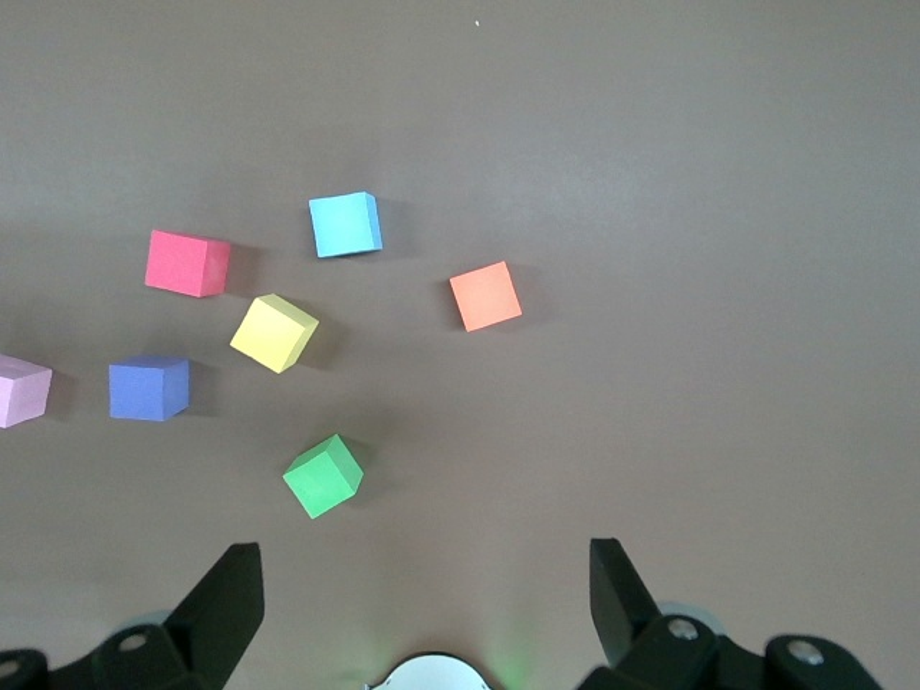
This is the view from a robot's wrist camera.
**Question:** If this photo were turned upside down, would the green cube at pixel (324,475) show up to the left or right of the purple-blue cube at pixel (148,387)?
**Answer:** left

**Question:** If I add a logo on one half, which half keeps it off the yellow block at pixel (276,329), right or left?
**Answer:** right

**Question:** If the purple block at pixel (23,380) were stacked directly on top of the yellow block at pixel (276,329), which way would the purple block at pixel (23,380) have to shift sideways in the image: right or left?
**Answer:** right

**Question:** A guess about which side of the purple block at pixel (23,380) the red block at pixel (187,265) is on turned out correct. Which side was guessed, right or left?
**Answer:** right

